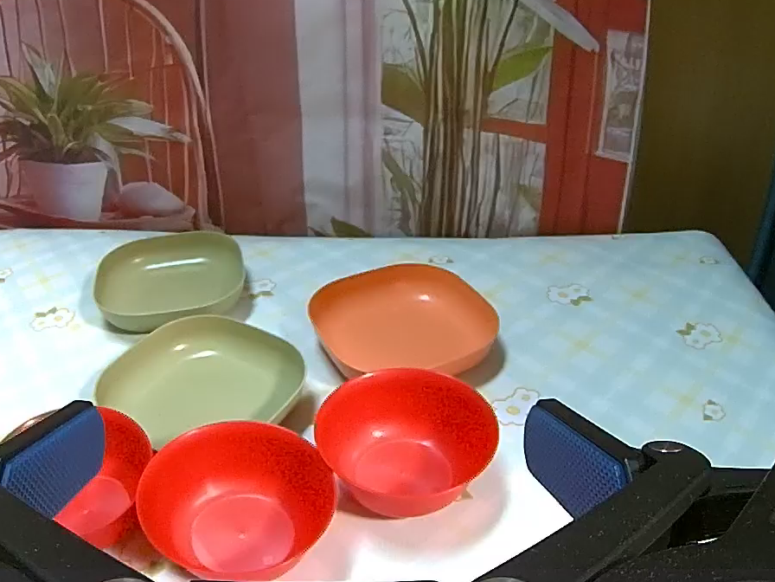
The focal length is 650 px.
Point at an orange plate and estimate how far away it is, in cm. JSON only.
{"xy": [386, 318], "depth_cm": 57.0}
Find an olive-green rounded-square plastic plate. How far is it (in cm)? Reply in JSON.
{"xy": [150, 282], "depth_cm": 64.0}
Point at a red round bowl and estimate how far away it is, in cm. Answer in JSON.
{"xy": [405, 435], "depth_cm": 43.7}
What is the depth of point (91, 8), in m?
0.702
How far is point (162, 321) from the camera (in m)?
0.550
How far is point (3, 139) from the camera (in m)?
0.816
